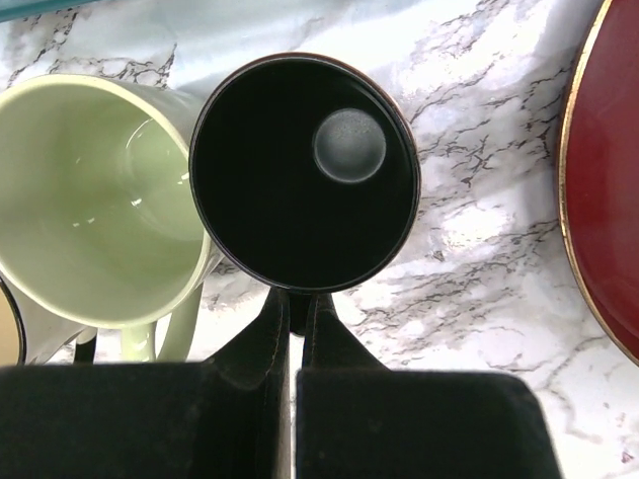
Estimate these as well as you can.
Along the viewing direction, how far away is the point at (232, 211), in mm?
About 133 mm from the camera.
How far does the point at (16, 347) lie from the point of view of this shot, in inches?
6.1 in.
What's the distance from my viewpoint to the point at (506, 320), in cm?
Close to 22.6 cm.
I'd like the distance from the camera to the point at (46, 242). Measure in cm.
Approximately 15.3 cm.
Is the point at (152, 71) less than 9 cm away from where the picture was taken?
No.
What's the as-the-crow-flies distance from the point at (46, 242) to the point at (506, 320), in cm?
It comes to 23.1 cm.
